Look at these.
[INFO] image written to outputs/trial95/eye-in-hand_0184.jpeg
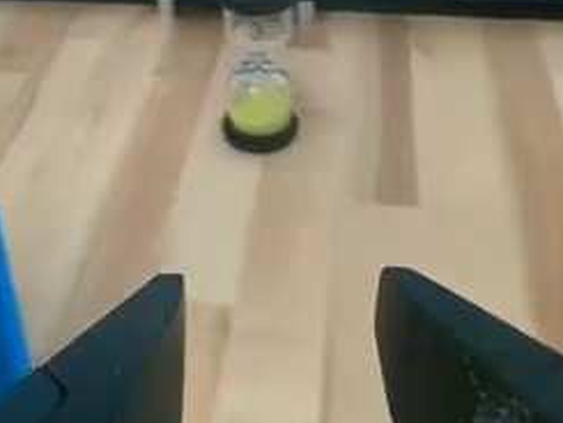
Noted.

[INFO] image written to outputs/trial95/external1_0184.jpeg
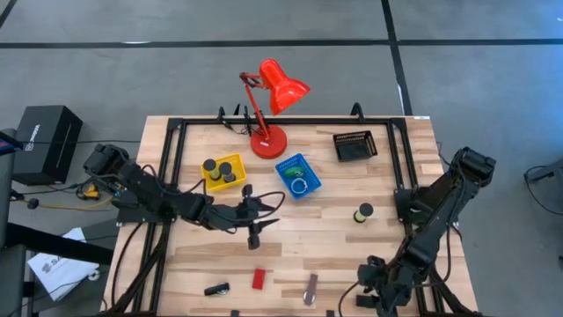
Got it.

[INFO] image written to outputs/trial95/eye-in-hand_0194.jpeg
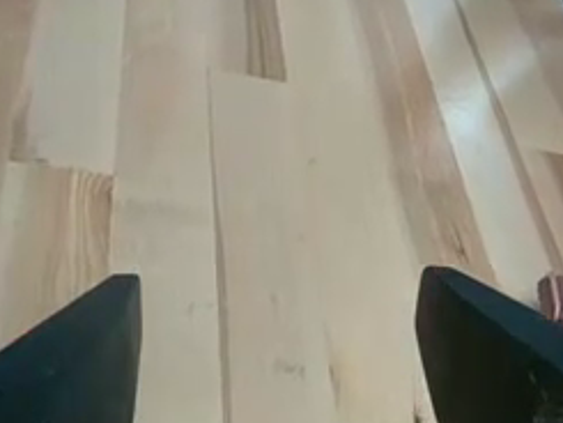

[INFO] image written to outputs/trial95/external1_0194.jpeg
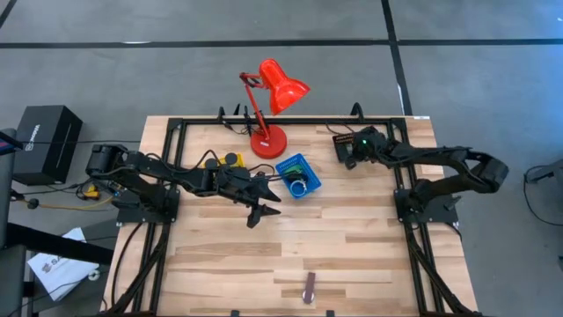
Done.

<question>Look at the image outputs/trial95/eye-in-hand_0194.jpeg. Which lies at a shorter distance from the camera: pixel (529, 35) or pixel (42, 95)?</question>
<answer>pixel (42, 95)</answer>
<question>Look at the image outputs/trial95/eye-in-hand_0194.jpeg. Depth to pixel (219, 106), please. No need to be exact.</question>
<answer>14 in</answer>
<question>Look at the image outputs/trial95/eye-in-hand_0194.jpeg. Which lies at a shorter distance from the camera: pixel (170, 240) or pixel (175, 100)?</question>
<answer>pixel (170, 240)</answer>
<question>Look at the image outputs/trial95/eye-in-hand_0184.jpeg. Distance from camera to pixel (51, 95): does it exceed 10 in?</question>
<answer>yes</answer>
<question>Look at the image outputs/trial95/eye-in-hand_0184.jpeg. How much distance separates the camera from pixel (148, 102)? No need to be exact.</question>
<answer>19 in</answer>
